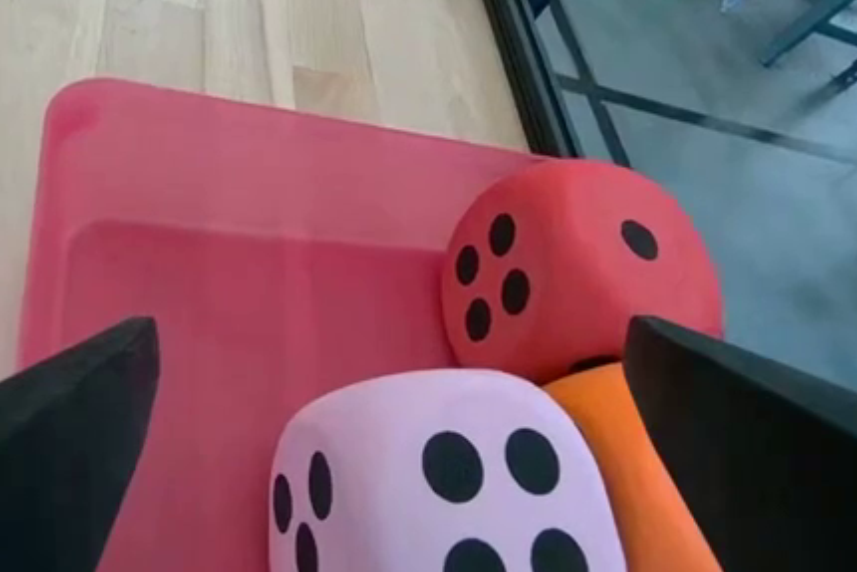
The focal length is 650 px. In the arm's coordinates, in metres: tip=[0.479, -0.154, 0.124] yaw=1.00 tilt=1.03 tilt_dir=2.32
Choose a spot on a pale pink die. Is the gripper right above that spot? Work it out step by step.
Pale pink die: at (433, 477)
Going straight down, the gripper lands at: (211, 517)
Offset right in the image ≈ 0.037 m
Offset up in the image ≈ -0.004 m
Image right, in the arm's axes = (cos(yaw), sin(yaw)) = (cos(1.00), sin(1.00)) = (0.540, 0.841)
Image up, in the arm's axes = (-sin(yaw), cos(yaw)) = (-0.841, 0.540)
Move = offset right × image right + offset up × image up = 0.037 × (0.540, 0.841) + (-0.004) × (-0.841, 0.540) = (0.023, 0.029) m
Target = tip + move = (0.479, -0.154) + (0.023, 0.029) = (0.502, -0.125) m
Length of the move = √(0.023² + 0.029²) = 0.037 m
Lined up (within 0.02 m)? 0.037 ≥ 0.02, so no
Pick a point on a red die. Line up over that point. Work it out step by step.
Red die: at (563, 260)
Going straight down, the gripper lands at: (211, 517)
Offset right in the image ≈ 0.100 m
Offset up in the image ≈ 0.081 m
Image right, in the arm's axes = (cos(yaw), sin(yaw)) = (cos(1.00), sin(1.00)) = (0.540, 0.841)
Image up, in the arm's axes = (-sin(yaw), cos(yaw)) = (-0.841, 0.540)
Move = offset right × image right + offset up × image up = 0.100 × (0.540, 0.841) + 0.081 × (-0.841, 0.540) = (-0.014, 0.128) m
Target = tip + move = (0.479, -0.154) + (-0.014, 0.128) = (0.465, -0.026) m
Length of the move = √((-0.014)² + 0.128²) = 0.129 m
Lined up already (within 0.02 m)? 0.129 ≥ 0.02, so no
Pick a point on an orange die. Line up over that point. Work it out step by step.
Orange die: at (642, 491)
Going straight down, the gripper lands at: (211, 517)
Offset right in the image ≈ 0.113 m
Offset up in the image ≈ 0.002 m
Image right, in the arm's axes = (cos(yaw), sin(yaw)) = (cos(1.00), sin(1.00)) = (0.540, 0.841)
Image up, in the arm's axes = (-sin(yaw), cos(yaw)) = (-0.841, 0.540)
Move = offset right × image right + offset up × image up = 0.113 × (0.540, 0.841) + 0.002 × (-0.841, 0.540) = (0.059, 0.096) m
Target = tip + move = (0.479, -0.154) + (0.059, 0.096) = (0.538, -0.058) m
Length of the move = √(0.059² + 0.096²) = 0.113 m
Lined up already (within 0.02 m)? 0.113 ≥ 0.02, so no
